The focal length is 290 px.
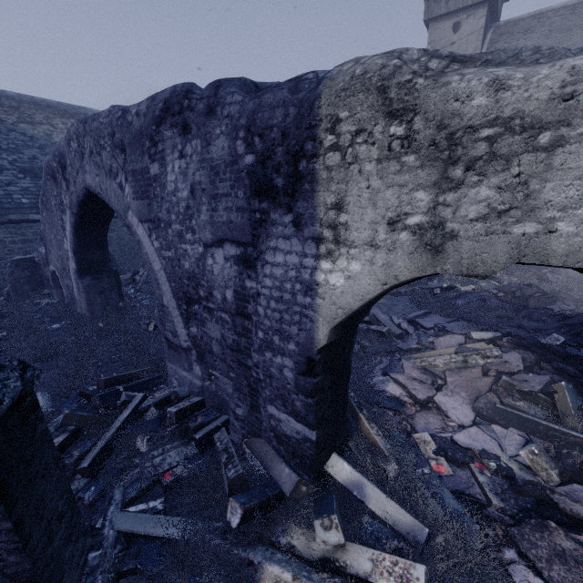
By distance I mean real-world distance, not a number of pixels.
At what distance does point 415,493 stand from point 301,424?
4.82 ft

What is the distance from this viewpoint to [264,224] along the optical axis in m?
2.83

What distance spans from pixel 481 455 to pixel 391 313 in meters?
5.17

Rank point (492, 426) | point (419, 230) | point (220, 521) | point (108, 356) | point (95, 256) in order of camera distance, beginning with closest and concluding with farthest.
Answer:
point (419, 230) < point (220, 521) < point (492, 426) < point (108, 356) < point (95, 256)

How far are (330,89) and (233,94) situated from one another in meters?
1.13

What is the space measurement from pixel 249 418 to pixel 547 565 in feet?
10.8

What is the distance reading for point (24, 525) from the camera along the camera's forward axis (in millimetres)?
2070

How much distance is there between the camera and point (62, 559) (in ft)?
7.94

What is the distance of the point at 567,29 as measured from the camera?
1516cm

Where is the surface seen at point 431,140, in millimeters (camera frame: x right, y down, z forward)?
(843, -909, 1758)

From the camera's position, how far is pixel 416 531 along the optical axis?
277 centimetres

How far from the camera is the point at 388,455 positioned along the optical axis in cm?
365

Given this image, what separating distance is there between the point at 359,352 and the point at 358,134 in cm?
485

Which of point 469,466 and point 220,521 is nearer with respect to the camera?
point 220,521

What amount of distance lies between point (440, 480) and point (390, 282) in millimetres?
2973

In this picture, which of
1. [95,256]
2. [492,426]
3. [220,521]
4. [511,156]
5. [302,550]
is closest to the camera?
[511,156]

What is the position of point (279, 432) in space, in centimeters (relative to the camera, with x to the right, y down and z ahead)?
(-15, 169, 350)

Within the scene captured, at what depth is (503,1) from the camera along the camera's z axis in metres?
18.5

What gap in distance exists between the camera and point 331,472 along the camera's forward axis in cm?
331

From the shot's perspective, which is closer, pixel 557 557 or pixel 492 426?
pixel 557 557

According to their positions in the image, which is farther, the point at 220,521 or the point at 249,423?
the point at 249,423

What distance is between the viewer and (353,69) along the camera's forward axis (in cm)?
209

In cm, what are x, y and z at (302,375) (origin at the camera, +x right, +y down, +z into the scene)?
(11, 85, 293)
